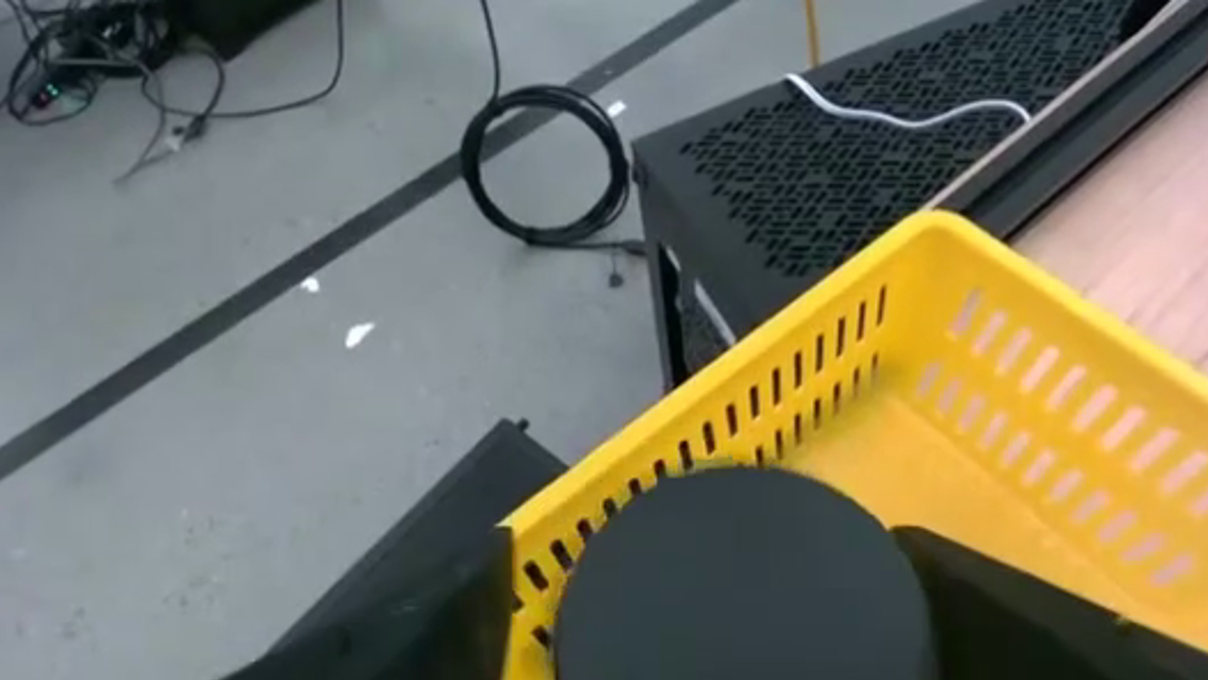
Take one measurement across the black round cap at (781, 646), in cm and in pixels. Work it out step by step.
True span ≈ 4.4 cm
Edge pixels: (550, 646), (933, 646)
Span in the image = 933 - 550 = 383 px
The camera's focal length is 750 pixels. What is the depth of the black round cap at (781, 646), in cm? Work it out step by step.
Distance from the camera = focal length * true span / span in the image = 750 * 4.4 / 383 = 8.6 cm
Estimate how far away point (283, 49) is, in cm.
179.7
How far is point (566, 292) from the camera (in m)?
1.318
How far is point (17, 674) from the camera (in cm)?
107.7
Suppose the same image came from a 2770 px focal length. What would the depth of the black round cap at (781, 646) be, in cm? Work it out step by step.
Distance from the camera = focal length * true span / span in the image = 2770 * 4.4 / 383 = 31.8 cm
